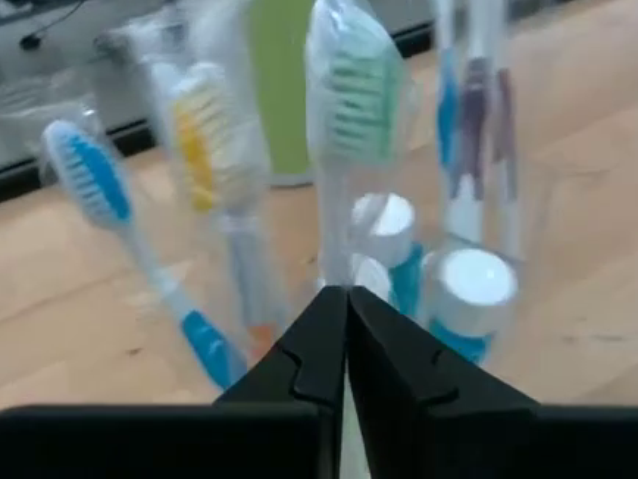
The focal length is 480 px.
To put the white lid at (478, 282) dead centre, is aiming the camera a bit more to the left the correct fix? no
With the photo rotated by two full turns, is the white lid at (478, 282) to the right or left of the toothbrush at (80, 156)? right
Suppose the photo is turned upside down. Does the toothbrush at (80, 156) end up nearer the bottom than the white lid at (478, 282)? yes
